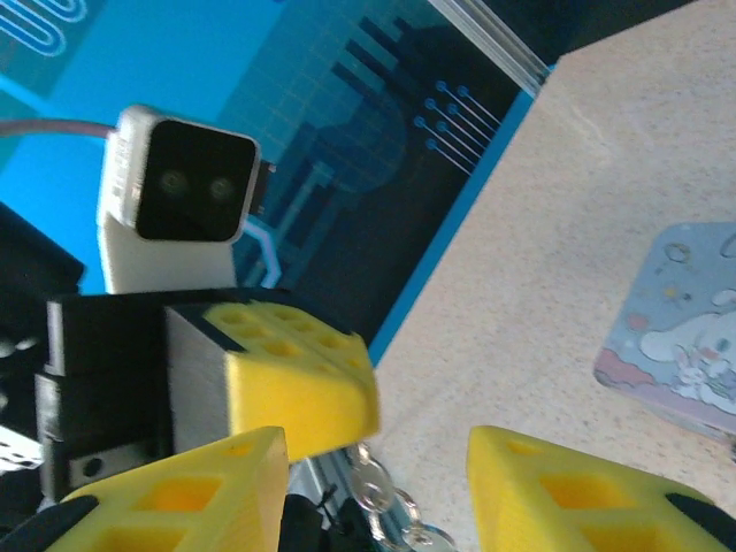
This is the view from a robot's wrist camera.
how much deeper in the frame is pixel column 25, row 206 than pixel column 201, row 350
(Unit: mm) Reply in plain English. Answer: Roughly 485mm farther from the camera.
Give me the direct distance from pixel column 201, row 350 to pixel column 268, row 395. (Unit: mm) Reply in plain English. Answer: It's about 25mm.
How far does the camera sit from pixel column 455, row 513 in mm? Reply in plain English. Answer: Its depth is about 449mm.
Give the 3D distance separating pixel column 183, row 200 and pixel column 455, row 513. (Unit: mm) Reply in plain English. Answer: About 422mm.
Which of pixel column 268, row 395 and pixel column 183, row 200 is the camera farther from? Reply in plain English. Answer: Pixel column 183, row 200 sits farther back.
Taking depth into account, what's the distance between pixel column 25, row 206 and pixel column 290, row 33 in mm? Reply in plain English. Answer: They're about 454mm apart.
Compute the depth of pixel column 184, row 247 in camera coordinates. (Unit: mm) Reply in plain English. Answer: Somewhere near 165mm.
